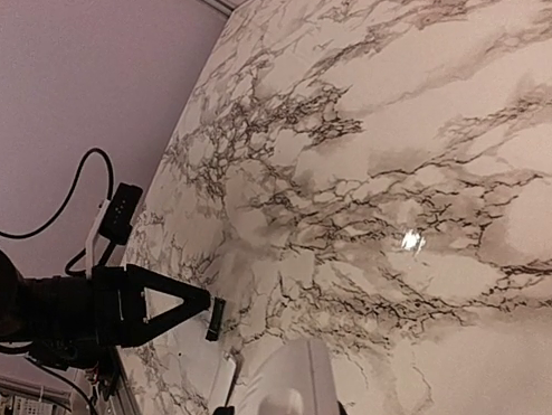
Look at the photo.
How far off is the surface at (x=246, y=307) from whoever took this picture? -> 0.330 metres
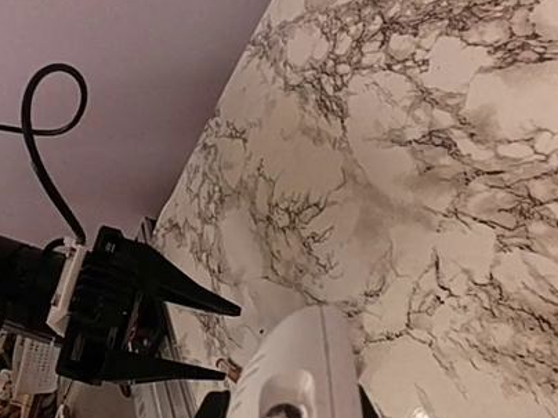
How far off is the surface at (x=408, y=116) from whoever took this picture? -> 0.319 metres
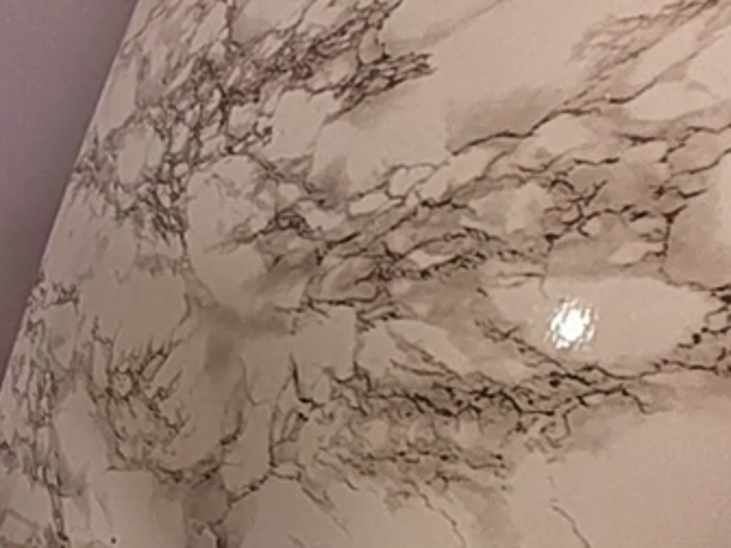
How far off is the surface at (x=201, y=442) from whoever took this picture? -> 0.347 metres
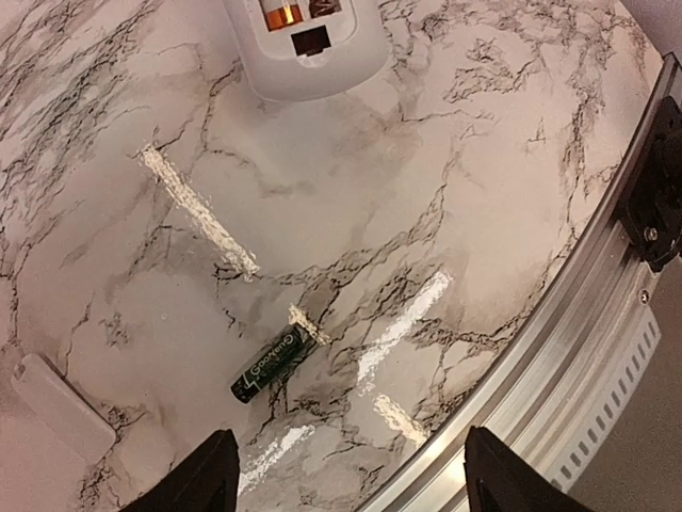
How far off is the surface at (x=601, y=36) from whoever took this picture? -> 0.229 metres
